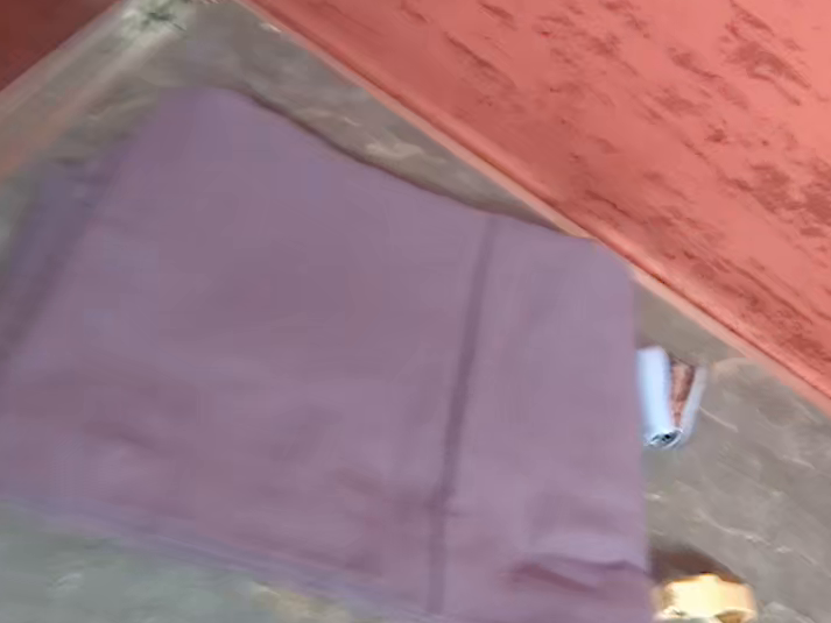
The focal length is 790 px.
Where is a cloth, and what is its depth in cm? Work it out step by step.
Location: (294, 375)
Edges: (7, 259), (641, 479)
Span in pixels = √((641 − 7)² + (479 − 259)²) = 671 px
Physical span ≈ 35.4 cm
Distance = focal length × physical span / span in pixels = 790 × 35.4 / 671 = 41.7 cm
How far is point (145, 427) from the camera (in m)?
0.379
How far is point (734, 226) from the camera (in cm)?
55.3
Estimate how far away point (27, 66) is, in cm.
48.7
